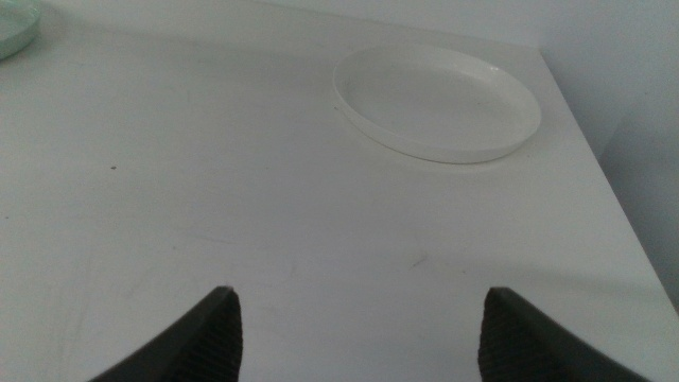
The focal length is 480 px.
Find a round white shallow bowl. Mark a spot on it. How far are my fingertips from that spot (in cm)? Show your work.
Where the fingertips would meet: pixel (362, 322), depth: about 11.9 cm
Round white shallow bowl: pixel (432, 101), depth: about 44.5 cm
Ahead = object depth - fingertip depth = 44.5 - 11.9 = 32.6 cm
Right of the fingertips: about 8.5 cm
Down from the fingertips: about -11.7 cm
Straight-line distance = sqrt(ahead^2 + right^2 + down^2) = sqrt(32.6^2 + 8.5^2 + (-11.7)^2) = 35.7 cm
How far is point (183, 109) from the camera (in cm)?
38.9
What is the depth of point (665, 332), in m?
0.27
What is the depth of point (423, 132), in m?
0.40
